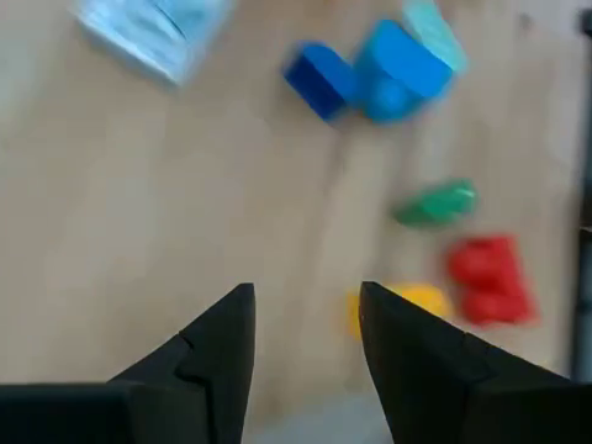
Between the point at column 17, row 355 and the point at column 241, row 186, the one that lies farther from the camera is the point at column 241, row 186.
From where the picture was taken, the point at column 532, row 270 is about 33.1cm away.
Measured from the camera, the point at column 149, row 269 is 22.1cm away.
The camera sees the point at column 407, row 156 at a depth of 30.7cm.
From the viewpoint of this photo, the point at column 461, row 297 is 29.5cm away.
